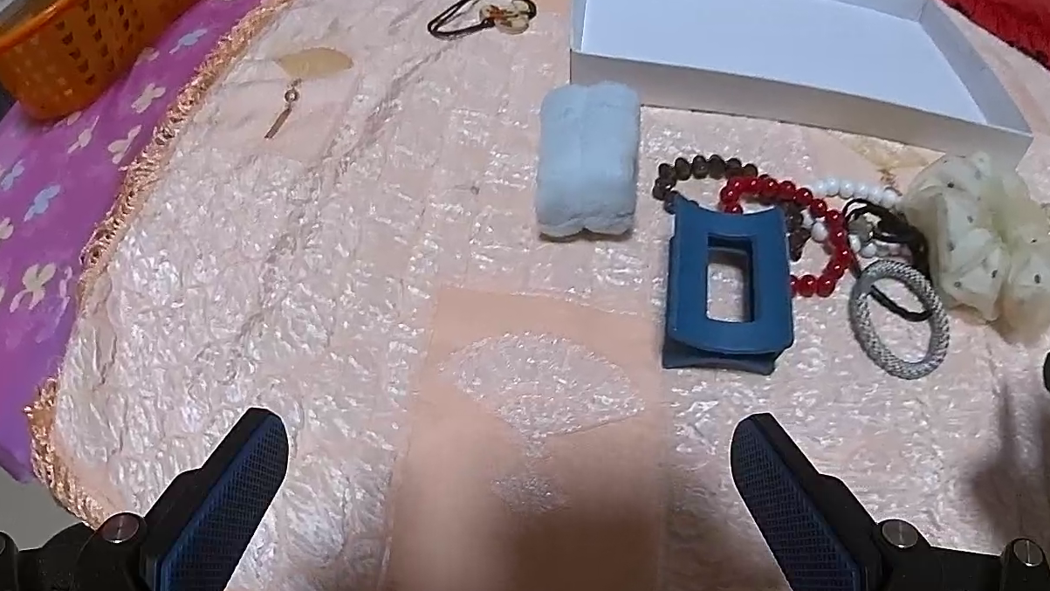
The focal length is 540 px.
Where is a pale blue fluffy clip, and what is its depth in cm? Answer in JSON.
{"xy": [590, 161], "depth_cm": 22.1}
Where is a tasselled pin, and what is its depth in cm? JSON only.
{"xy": [293, 96], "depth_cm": 33.3}
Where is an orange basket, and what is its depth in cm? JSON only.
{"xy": [97, 9], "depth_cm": 34.6}
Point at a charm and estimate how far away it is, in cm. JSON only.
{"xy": [511, 16], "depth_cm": 35.3}
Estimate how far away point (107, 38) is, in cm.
37.7
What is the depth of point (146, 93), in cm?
37.7
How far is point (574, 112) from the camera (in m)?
0.243
